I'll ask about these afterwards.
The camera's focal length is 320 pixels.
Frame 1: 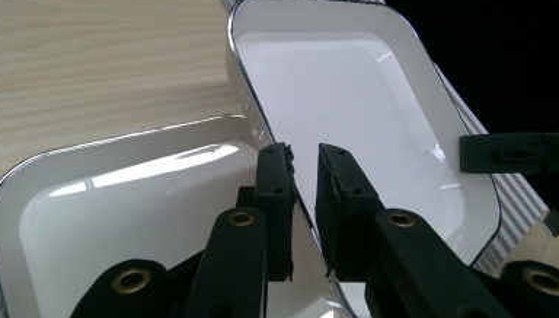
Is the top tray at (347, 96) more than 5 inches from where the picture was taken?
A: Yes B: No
A
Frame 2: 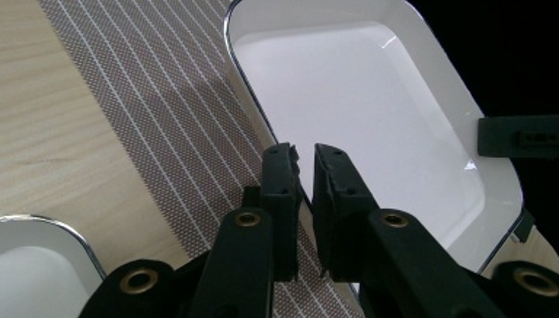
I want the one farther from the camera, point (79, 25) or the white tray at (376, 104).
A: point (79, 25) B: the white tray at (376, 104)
A
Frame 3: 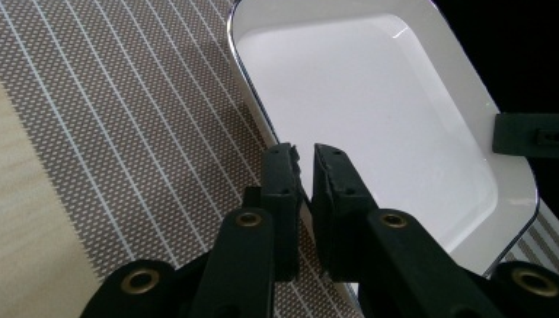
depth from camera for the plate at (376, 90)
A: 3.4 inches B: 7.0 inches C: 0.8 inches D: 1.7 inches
B
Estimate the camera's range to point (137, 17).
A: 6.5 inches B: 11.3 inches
A
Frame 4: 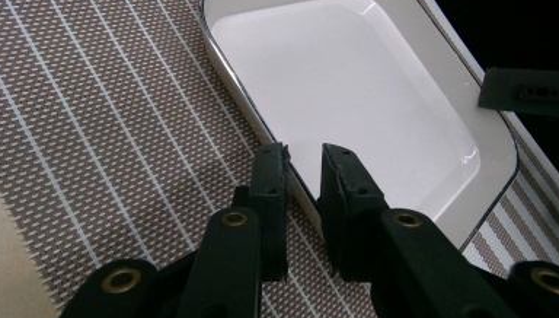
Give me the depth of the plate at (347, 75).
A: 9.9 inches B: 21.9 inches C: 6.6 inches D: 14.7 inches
C
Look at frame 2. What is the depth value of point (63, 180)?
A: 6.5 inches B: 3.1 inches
A
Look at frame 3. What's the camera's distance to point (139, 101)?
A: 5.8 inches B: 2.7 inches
A
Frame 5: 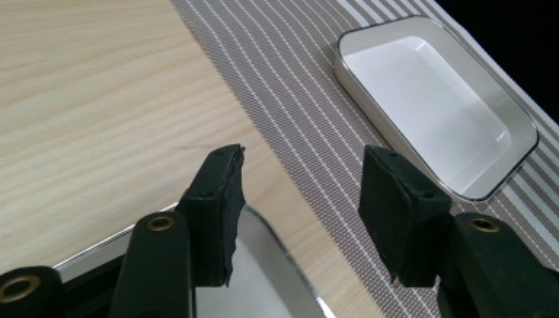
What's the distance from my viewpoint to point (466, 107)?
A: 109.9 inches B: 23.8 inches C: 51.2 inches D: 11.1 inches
D
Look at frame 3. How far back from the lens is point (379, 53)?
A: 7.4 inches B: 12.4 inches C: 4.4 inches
A
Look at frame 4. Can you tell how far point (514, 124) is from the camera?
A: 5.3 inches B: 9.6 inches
B
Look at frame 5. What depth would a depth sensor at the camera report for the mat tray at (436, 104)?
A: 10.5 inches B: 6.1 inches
A
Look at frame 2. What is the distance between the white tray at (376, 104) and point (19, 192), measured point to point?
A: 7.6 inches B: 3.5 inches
A
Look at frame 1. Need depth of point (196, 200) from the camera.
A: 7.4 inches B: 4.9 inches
A
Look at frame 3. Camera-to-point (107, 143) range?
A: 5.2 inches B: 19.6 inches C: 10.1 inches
A
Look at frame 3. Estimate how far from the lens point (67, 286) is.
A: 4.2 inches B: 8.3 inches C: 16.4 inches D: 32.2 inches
A
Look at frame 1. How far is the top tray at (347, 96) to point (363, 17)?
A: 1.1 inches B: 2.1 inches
B
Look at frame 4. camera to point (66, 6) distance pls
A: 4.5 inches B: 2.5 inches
A
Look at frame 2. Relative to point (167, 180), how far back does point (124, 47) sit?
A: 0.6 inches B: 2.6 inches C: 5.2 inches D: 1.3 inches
D
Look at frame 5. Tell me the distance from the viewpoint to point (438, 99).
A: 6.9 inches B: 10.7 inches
B
